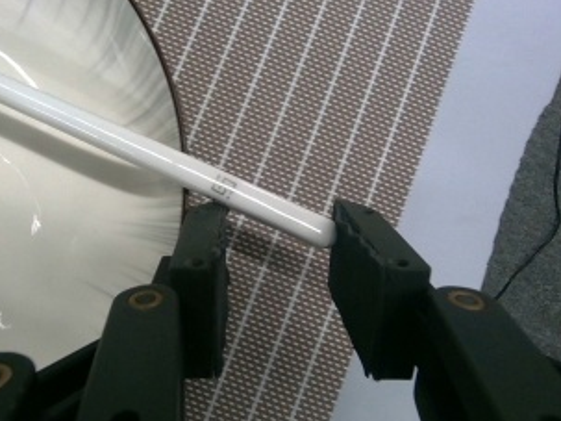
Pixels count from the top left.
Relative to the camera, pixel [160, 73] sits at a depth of 10.3 cm.
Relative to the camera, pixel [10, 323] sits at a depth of 11.2 cm.
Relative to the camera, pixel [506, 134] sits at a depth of 15.1 cm.
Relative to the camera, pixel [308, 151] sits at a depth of 13.8 cm.
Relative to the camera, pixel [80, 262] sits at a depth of 11.6 cm.
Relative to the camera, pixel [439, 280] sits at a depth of 14.2 cm.
